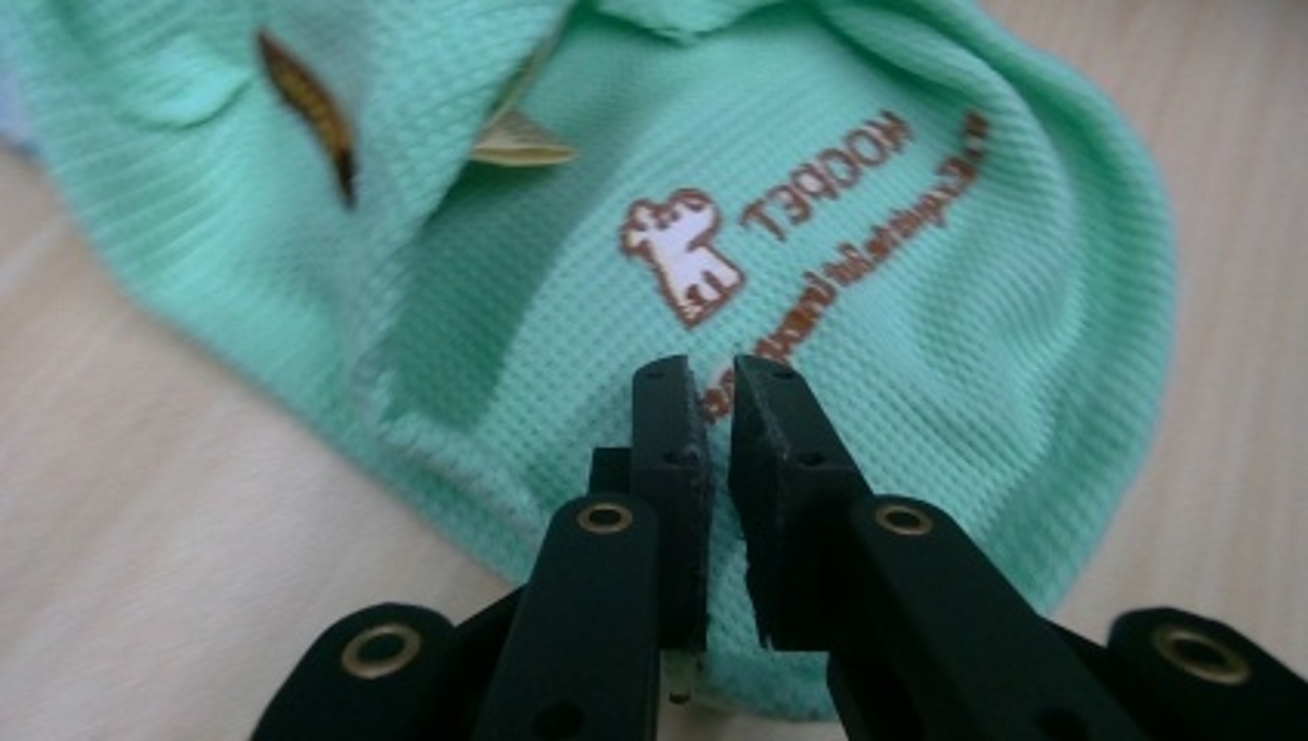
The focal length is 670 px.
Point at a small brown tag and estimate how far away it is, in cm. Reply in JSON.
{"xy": [300, 91], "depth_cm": 9.9}
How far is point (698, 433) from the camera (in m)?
0.08
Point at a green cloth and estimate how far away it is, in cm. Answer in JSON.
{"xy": [856, 199], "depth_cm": 11.6}
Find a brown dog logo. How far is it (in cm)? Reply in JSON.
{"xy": [670, 230], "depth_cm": 10.7}
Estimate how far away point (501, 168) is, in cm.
10.8
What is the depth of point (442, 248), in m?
0.10
